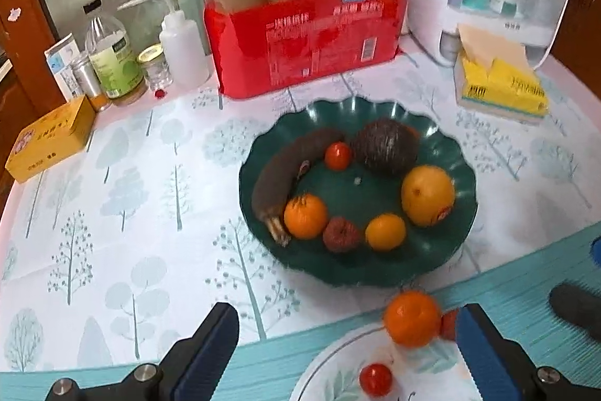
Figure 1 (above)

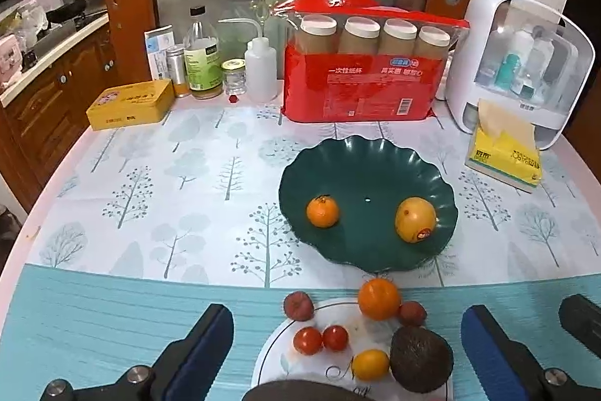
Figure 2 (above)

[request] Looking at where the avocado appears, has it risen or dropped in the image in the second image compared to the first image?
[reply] Dropped
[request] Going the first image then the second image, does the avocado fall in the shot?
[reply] Yes
